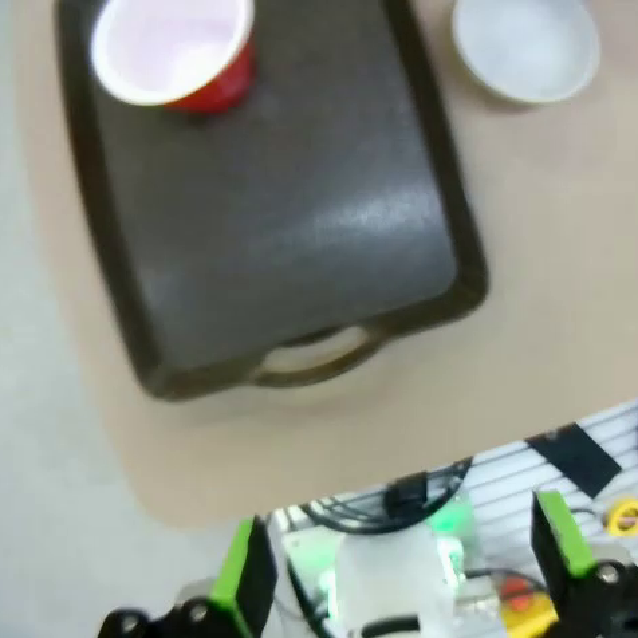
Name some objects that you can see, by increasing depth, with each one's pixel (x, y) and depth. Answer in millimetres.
1. red plastic cup: [192, 55]; 230 mm
2. white bowl: [524, 51]; 343 mm
3. dark brown tray: [331, 197]; 360 mm

